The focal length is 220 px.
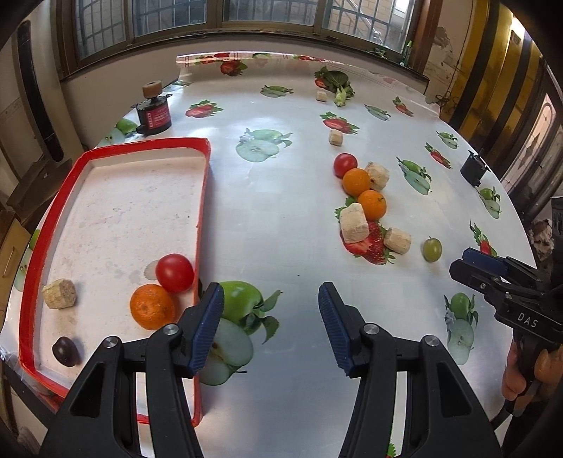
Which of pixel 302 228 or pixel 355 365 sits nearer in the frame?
pixel 355 365

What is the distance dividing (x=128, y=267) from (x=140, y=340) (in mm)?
130

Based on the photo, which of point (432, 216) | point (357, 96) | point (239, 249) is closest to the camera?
point (239, 249)

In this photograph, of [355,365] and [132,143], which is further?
[132,143]

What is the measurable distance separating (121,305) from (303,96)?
532mm

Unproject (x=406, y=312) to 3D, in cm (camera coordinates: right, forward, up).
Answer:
(13.5, 17.4, -8.1)

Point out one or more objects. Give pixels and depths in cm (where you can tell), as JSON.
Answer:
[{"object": "red-labelled jar", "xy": [155, 116], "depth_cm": 28.8}, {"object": "tomato", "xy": [175, 272], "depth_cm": 15.4}, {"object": "red tray", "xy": [116, 150], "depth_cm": 23.2}, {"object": "tan block", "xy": [60, 293]}, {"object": "dark grape", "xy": [65, 351]}]

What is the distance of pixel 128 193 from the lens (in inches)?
8.67

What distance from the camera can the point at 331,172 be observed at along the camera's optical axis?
279 millimetres

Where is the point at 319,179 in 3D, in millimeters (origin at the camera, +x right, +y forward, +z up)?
(62, 268, 67)

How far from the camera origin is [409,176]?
0.992 ft

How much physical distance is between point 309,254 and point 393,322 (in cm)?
10.8

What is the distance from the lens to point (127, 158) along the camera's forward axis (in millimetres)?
248

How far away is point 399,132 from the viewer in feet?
1.32

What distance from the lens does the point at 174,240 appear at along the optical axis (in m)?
0.20

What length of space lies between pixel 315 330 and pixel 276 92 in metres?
0.50

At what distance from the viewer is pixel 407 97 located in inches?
20.30

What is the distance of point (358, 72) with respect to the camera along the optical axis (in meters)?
0.47
